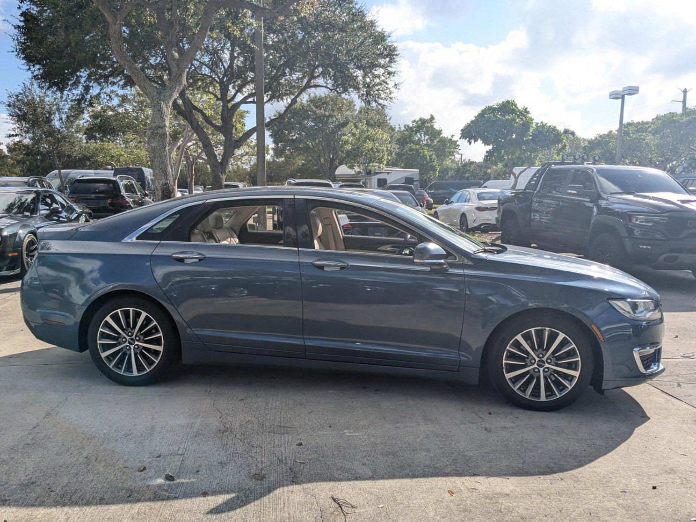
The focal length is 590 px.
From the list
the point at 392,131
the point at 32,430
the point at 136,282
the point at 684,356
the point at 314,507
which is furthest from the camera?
the point at 392,131

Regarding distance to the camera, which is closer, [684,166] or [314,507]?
[314,507]

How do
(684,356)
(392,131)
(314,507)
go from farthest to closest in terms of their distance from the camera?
(392,131), (684,356), (314,507)

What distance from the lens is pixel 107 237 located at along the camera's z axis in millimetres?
4745

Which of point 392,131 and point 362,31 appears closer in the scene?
point 362,31

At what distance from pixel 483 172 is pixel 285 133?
118 ft

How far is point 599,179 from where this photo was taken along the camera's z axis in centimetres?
1014

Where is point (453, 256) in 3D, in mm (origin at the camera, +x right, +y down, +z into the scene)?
(781, -36, 4357)

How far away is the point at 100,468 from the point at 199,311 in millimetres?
1430

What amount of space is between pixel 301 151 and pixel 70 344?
166 ft

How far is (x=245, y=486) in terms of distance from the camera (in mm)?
3211

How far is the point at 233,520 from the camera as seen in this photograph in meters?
2.89

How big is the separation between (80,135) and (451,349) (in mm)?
32983

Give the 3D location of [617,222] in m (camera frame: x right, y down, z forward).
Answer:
(4.18, -0.60, 9.20)

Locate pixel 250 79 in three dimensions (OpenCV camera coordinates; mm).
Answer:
(-3932, -7306, 23759)

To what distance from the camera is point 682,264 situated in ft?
28.8

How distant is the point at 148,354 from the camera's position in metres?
4.61

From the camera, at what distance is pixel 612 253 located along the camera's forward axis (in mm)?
9329

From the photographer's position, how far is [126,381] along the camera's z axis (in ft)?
15.3

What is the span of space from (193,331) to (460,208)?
48.9ft

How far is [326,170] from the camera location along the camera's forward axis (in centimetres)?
5593

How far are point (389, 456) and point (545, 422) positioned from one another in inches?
49.6

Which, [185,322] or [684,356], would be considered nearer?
[185,322]
